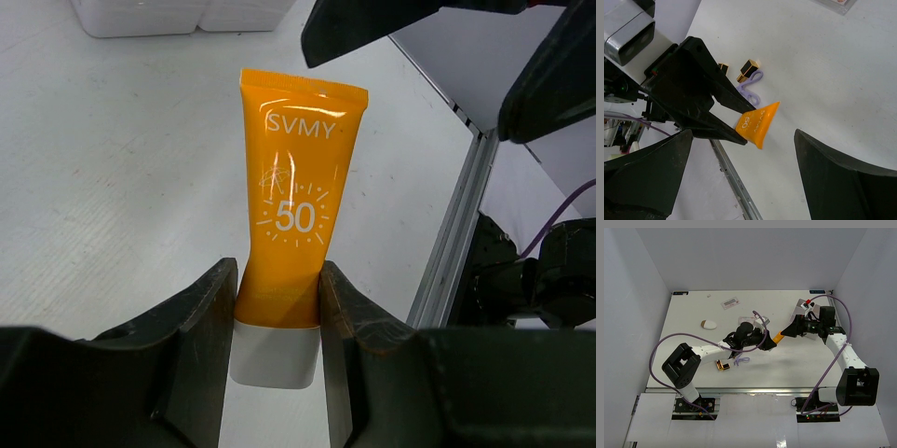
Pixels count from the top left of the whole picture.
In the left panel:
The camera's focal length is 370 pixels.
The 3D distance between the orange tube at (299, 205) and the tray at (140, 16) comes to 23.8 centimetres.
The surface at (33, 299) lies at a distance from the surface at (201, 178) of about 13.8 centimetres.
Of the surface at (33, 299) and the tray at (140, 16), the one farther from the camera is the tray at (140, 16).
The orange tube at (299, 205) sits 12.6 centimetres from the camera.
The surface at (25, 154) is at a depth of 23.2 centimetres.
